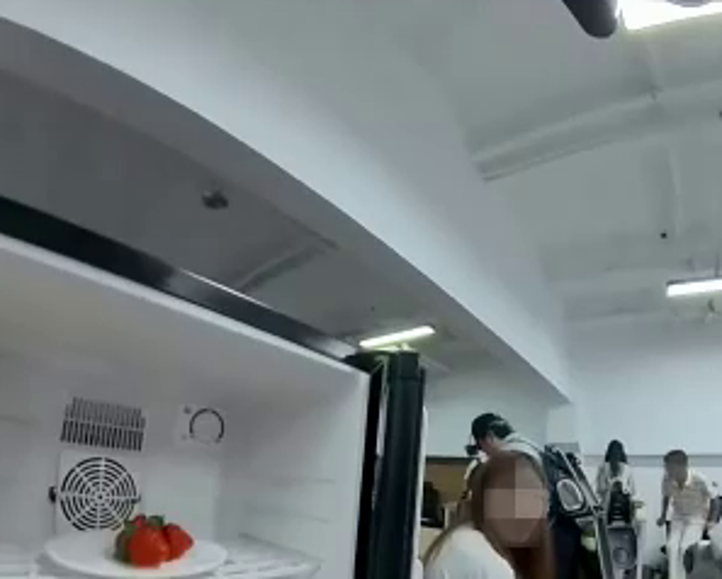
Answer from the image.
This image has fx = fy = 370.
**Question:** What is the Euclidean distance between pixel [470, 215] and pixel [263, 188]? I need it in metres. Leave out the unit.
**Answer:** 1.56

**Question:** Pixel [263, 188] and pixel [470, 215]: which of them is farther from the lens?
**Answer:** pixel [470, 215]

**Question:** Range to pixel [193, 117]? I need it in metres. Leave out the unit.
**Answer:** 1.20

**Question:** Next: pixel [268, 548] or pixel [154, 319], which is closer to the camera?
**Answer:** pixel [154, 319]

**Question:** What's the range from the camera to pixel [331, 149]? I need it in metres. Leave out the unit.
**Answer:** 1.66

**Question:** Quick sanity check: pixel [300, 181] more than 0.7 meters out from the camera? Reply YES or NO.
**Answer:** YES

